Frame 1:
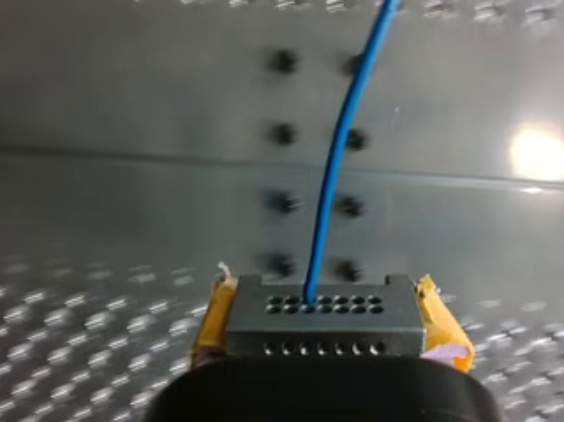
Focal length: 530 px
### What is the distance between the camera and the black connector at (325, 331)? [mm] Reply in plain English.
Somewhere near 107 mm.

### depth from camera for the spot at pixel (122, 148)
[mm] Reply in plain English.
Estimated at 240 mm.

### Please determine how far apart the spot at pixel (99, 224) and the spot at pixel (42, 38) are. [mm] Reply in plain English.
Looks like 83 mm.

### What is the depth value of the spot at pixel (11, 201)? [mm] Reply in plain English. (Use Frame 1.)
Close to 251 mm.

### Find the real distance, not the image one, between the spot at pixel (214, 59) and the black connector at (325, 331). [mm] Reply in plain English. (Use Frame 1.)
I'd say 155 mm.

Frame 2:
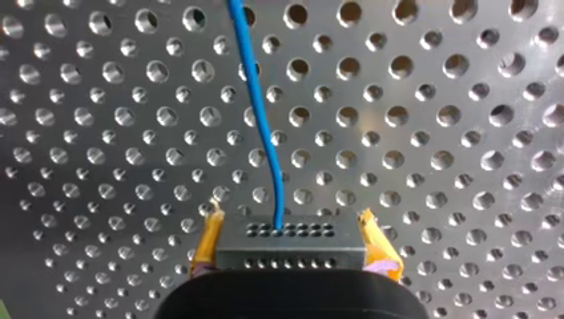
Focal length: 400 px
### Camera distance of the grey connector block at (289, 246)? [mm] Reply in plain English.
Depth: 110 mm.

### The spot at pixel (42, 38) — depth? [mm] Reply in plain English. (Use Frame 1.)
I'd estimate 235 mm.

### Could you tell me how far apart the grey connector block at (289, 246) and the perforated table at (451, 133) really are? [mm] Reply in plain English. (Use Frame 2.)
About 95 mm.

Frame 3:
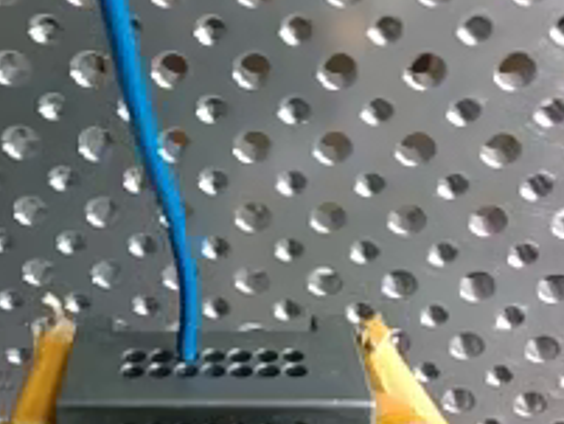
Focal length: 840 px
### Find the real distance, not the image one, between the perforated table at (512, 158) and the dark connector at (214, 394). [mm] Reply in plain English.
Estimated: 129 mm.

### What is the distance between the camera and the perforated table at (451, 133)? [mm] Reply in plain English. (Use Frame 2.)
That's 166 mm.

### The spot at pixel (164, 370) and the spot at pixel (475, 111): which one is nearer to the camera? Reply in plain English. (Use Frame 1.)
The spot at pixel (475, 111), by the look of it.

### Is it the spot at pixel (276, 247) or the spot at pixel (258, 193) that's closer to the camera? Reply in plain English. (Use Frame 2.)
The spot at pixel (276, 247) is closest.

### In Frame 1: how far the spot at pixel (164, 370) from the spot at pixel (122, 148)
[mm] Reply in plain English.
About 107 mm, straight-line.

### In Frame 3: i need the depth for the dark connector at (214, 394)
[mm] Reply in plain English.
The dark connector at (214, 394) sits about 110 mm away.

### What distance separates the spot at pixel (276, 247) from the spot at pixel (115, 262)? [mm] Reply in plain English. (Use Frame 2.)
Estimated: 155 mm.

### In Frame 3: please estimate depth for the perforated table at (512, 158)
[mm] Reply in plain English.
The depth is 215 mm.

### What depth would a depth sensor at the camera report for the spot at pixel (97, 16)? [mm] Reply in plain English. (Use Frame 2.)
Close to 162 mm.

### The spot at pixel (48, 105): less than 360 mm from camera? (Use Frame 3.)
Yes.

